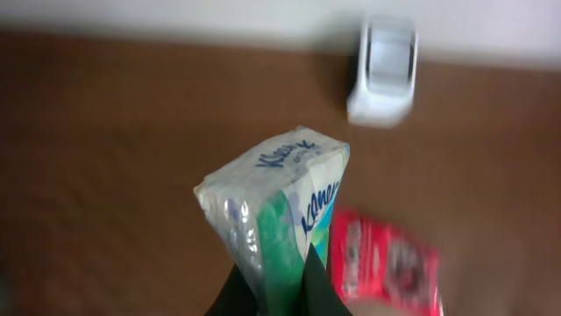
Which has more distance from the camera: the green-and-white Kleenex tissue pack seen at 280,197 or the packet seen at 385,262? packet
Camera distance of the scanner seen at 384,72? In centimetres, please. 41.7
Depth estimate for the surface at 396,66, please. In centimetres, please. 42.1
